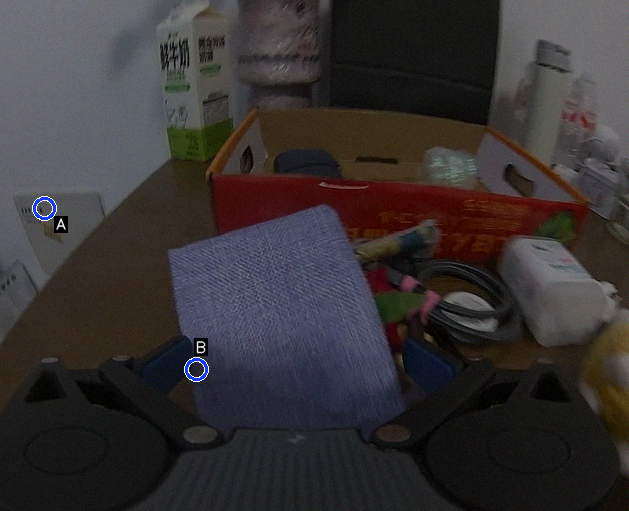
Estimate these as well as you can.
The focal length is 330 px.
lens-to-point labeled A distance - 73 cm.
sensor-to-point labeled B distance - 14 cm.
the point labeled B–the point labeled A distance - 97 cm.
